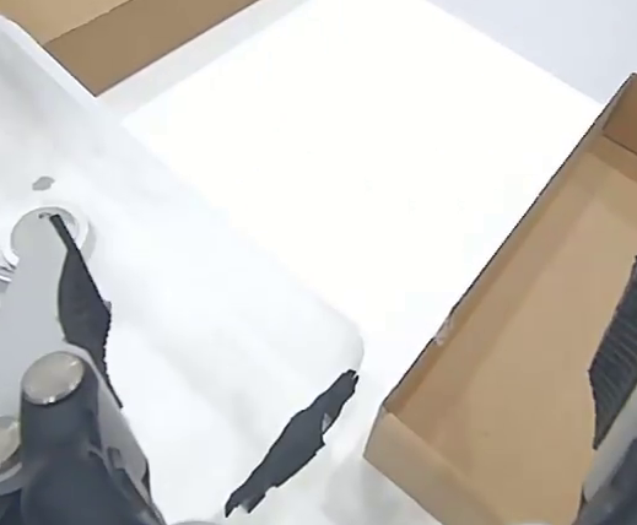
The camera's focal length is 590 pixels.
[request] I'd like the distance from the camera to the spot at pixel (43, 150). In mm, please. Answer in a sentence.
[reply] The distance from the camera to the spot at pixel (43, 150) comes out to 406 millimetres.
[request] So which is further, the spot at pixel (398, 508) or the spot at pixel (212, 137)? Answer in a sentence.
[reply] Between the spot at pixel (398, 508) and the spot at pixel (212, 137), the greater distance from the camera belongs to the spot at pixel (212, 137).
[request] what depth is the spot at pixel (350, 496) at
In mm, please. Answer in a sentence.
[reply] Along the camera's viewing axis, the spot at pixel (350, 496) is 320 millimetres out.
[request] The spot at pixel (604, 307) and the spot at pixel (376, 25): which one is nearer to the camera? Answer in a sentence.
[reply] In the depth comparison of the spot at pixel (604, 307) and the spot at pixel (376, 25), the closer one is the spot at pixel (604, 307).
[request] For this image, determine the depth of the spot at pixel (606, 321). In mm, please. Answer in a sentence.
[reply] The estimated depth of the spot at pixel (606, 321) from the camera is 366 millimetres.
